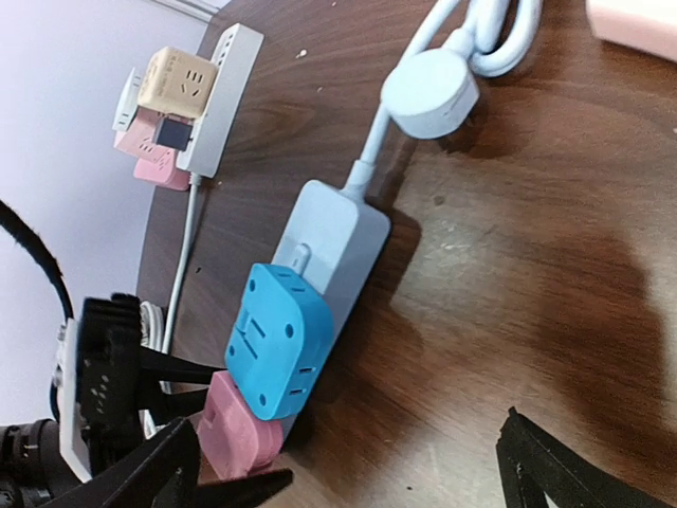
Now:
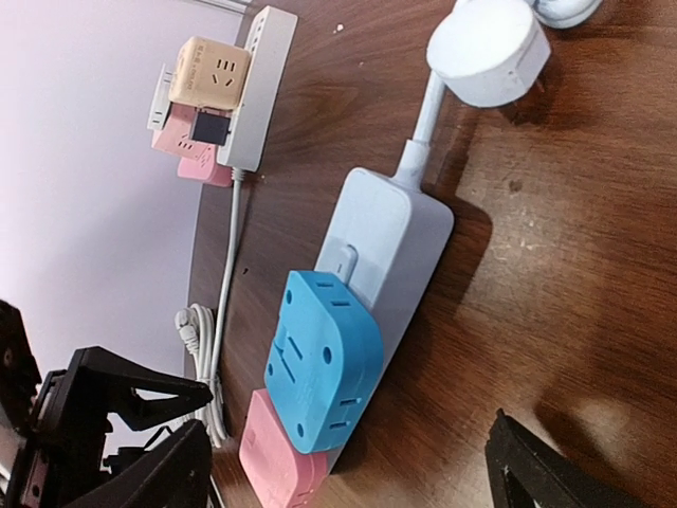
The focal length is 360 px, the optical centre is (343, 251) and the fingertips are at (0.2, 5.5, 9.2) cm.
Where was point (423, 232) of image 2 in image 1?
[366, 235]
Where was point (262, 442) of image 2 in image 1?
[222, 418]
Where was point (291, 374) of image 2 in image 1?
[253, 352]
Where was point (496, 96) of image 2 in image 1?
[433, 131]
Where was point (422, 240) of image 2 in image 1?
[365, 241]
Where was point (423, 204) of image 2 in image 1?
[367, 213]
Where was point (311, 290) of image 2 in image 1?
[274, 278]
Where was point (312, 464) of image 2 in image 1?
[270, 434]
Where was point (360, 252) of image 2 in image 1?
[313, 249]
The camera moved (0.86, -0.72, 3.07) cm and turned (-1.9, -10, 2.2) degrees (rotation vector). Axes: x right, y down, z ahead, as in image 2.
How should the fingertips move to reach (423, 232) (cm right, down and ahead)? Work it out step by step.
Same point in image 1: (366, 235)
Lens distortion: too large to triangulate
Depth ~ 12.4 cm
Right of the camera = (x - centre x) * depth / focal length = (423 - 343) * 12.4 / 360 = 2.8 cm
Down from the camera = (y - centre y) * depth / focal length = (232 - 251) * 12.4 / 360 = -0.7 cm
From the fingertips = (right, down, depth) - fingertips = (2.8, -0.7, 12.4) - (0.2, 5.5, 9.2) = (2.6, -6.2, 3.2) cm
Between the fingers? no
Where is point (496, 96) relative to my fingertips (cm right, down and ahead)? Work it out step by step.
Same point in image 1: (433, 131)
Lens distortion: too large to triangulate
Depth ~ 8.9 cm
Right of the camera ~ 4.3 cm
Down from the camera ~ -4.4 cm
From the fingertips = (right, down, depth) - fingertips = (4.3, -4.4, 8.9) - (0.2, 5.5, 9.2) = (4.1, -9.9, -0.3) cm
Between the fingers? no
